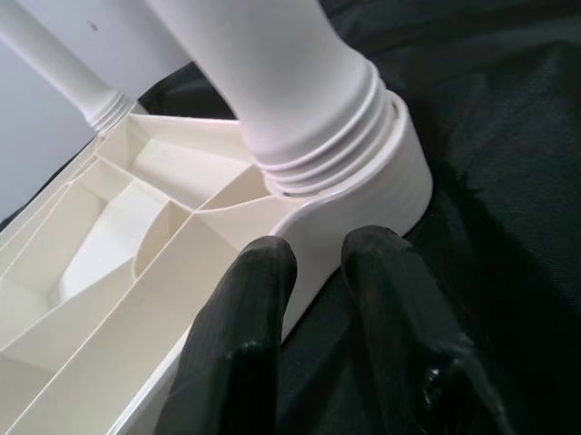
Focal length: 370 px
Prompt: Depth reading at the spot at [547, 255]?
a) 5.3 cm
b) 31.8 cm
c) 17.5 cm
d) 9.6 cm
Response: d) 9.6 cm

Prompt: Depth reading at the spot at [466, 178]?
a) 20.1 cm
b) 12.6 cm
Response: b) 12.6 cm

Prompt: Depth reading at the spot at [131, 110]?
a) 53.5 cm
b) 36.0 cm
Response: b) 36.0 cm

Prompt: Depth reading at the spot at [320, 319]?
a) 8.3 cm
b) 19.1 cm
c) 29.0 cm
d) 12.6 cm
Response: d) 12.6 cm

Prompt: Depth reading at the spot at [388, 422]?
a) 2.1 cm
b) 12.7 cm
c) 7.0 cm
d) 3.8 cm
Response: c) 7.0 cm

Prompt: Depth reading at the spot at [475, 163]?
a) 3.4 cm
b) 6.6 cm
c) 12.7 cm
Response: c) 12.7 cm

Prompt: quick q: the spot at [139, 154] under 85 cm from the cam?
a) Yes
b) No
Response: a) Yes

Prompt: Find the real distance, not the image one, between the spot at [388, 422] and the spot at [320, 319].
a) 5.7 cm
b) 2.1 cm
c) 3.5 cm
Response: a) 5.7 cm

